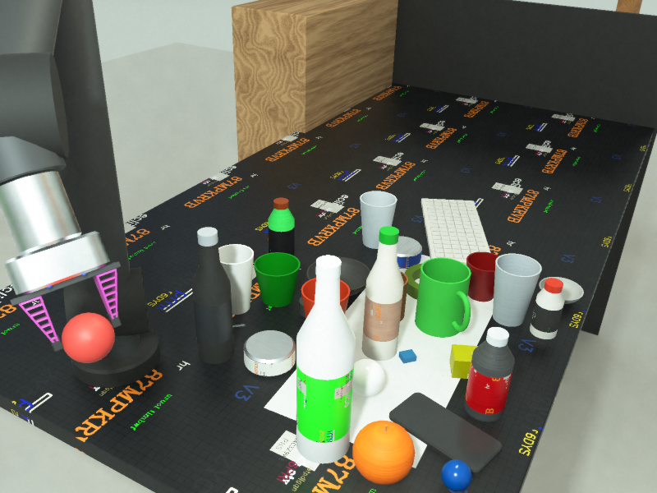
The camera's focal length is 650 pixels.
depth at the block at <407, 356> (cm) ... 108
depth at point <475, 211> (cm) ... 155
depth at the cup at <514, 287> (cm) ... 113
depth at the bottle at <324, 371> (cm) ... 81
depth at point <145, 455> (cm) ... 89
